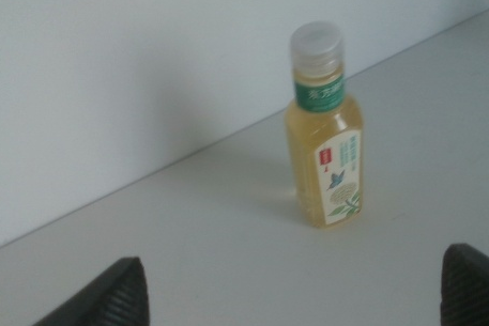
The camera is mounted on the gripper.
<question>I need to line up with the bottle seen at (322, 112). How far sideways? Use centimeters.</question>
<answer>right: 2.6 centimeters</answer>
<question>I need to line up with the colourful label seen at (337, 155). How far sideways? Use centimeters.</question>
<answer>right: 4.1 centimeters</answer>
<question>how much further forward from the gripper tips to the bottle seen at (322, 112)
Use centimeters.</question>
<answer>27.1 centimeters</answer>
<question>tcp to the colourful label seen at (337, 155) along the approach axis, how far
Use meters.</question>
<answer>0.286 meters</answer>
